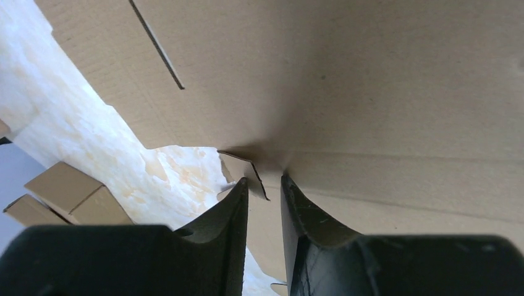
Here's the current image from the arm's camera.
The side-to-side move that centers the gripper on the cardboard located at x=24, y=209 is 33.2 cm left.
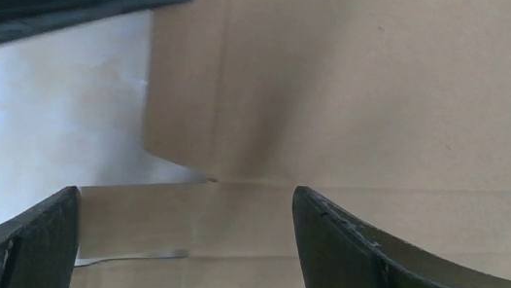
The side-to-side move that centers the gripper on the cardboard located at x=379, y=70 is 8.5 cm right.
